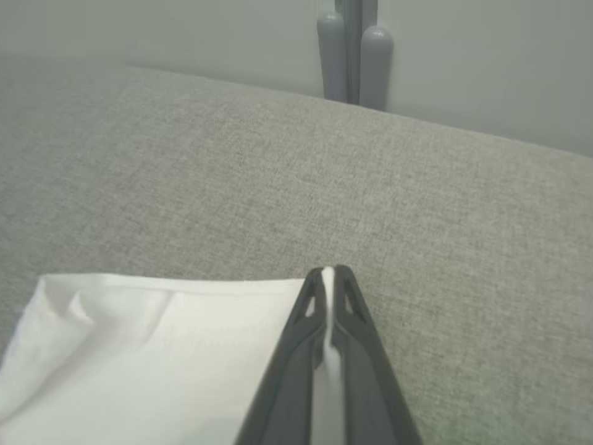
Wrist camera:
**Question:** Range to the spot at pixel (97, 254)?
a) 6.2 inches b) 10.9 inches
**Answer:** a)

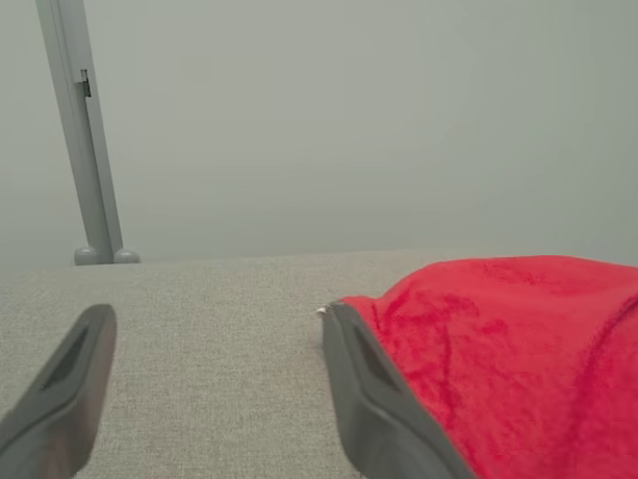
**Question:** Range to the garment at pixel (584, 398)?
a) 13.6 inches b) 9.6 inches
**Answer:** b)

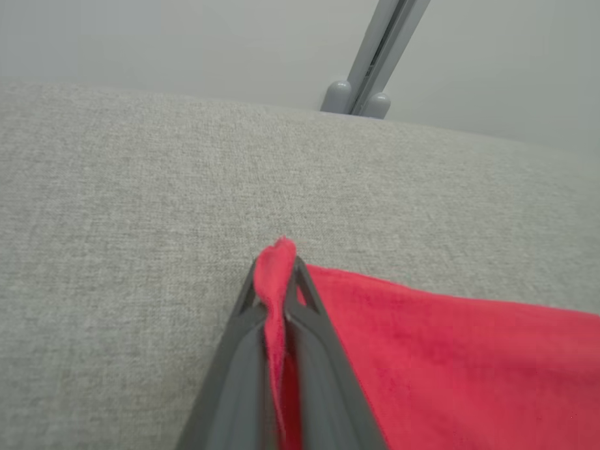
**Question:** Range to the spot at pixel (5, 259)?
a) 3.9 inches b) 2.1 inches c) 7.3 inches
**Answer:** a)

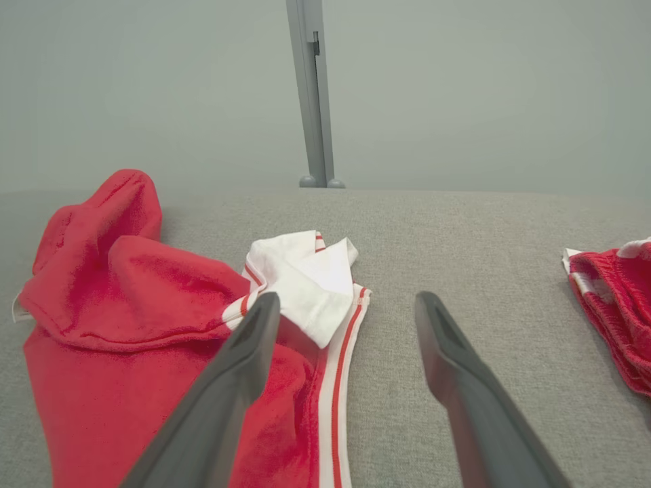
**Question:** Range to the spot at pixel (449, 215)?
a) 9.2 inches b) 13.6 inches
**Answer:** b)

